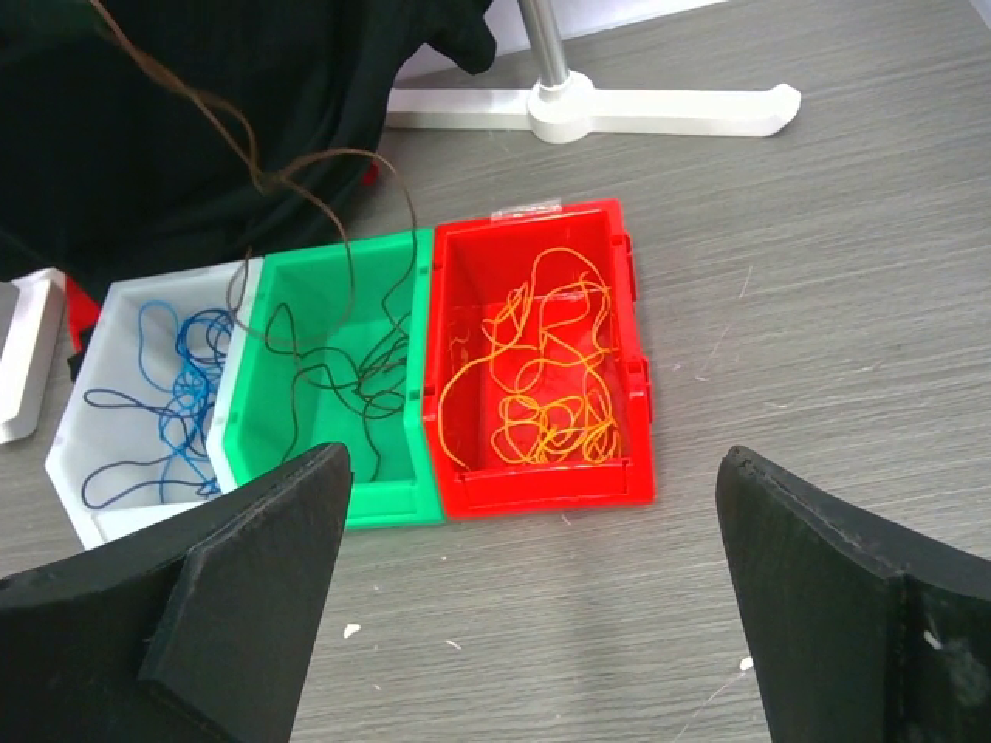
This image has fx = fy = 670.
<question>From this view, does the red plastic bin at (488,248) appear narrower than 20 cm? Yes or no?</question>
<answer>yes</answer>
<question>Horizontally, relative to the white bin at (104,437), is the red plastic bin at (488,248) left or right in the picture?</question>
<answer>right</answer>
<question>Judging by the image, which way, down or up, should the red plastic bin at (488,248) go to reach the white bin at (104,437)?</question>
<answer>down</answer>
